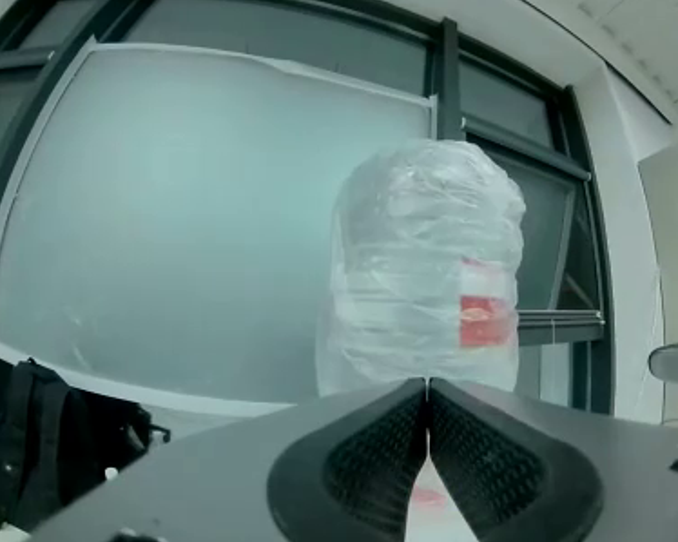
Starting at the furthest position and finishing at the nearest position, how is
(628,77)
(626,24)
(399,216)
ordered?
1. (628,77)
2. (626,24)
3. (399,216)

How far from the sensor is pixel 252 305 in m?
0.834

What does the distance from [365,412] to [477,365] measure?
0.215 metres

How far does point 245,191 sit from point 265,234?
0.516 feet

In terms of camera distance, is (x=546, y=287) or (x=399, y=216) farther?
(x=546, y=287)

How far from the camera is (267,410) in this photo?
2.602 ft

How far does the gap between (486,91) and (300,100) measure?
3.369 ft

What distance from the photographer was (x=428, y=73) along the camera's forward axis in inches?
43.51

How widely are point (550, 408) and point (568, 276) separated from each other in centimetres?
149.4

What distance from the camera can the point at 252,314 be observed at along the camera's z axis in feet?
2.724

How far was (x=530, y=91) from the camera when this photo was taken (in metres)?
1.192

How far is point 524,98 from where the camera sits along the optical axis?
1194 mm

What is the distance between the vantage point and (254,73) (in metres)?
0.925

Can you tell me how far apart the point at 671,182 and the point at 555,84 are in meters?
1.010

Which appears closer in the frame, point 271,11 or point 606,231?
point 606,231

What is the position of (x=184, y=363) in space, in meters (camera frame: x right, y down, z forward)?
(-0.458, 0.268, 0.789)

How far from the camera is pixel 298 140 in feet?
2.986

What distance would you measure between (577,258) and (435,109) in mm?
1035

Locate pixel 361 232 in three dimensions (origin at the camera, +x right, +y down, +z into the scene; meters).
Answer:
(0.025, -0.043, 0.311)

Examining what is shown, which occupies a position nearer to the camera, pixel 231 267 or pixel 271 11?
pixel 231 267

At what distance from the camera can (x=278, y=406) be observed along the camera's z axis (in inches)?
31.50

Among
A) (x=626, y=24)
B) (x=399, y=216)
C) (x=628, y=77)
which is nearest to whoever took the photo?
(x=399, y=216)

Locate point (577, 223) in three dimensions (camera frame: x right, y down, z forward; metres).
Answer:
(1.208, -0.226, 1.039)
